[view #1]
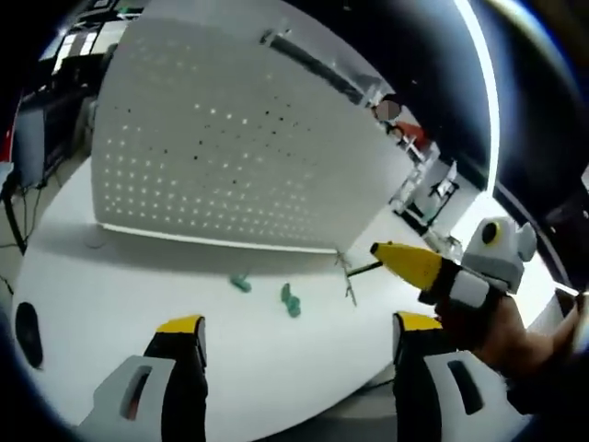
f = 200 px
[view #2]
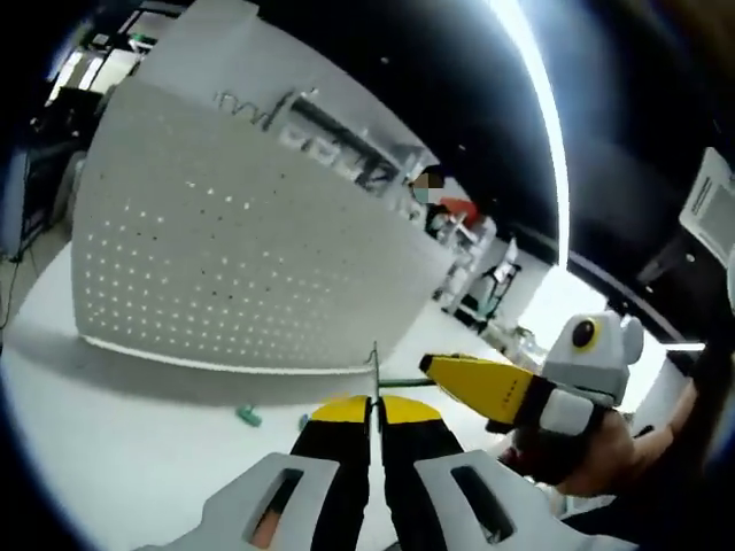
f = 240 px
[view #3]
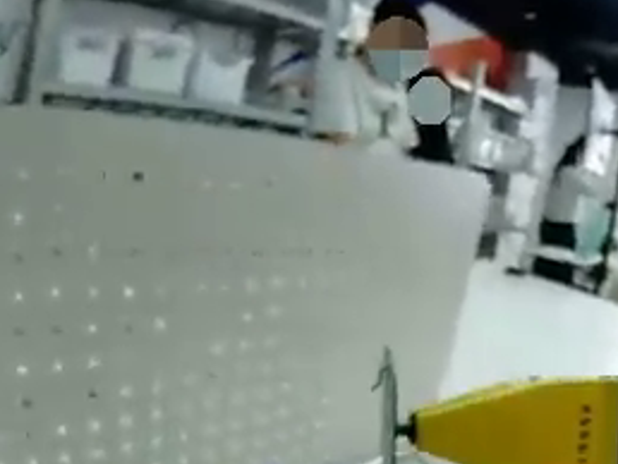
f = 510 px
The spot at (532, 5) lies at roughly 371.3 centimetres from the camera.
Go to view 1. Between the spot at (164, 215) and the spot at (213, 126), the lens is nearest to the spot at (213, 126).
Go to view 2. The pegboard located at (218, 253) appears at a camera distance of 27.0 centimetres.
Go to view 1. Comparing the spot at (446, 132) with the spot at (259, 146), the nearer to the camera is the spot at (259, 146).
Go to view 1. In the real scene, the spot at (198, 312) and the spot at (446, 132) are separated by 472.2 centimetres, point to point.
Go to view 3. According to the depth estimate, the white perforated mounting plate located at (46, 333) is 29.9 centimetres from the camera.
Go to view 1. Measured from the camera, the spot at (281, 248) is 49.8 centimetres away.
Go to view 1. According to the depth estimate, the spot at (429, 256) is 10.9 centimetres from the camera.
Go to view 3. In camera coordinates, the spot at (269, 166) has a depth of 38.2 centimetres.
